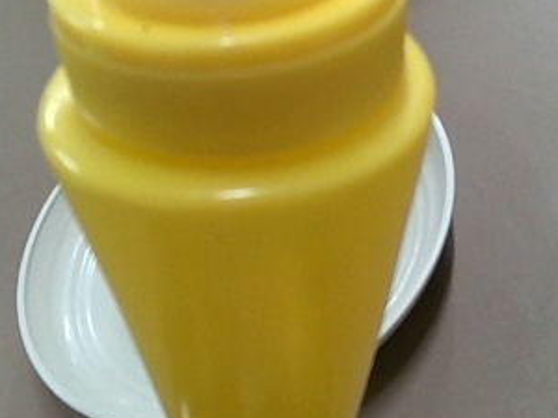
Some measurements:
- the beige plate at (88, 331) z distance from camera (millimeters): 314
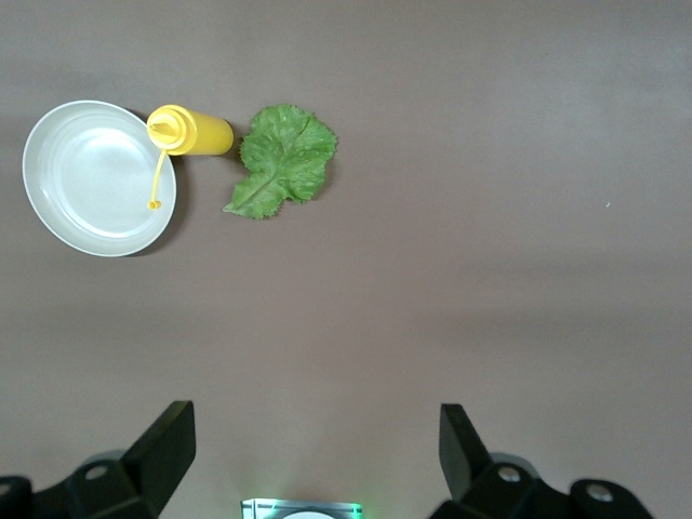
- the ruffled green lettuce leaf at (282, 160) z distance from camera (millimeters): 530
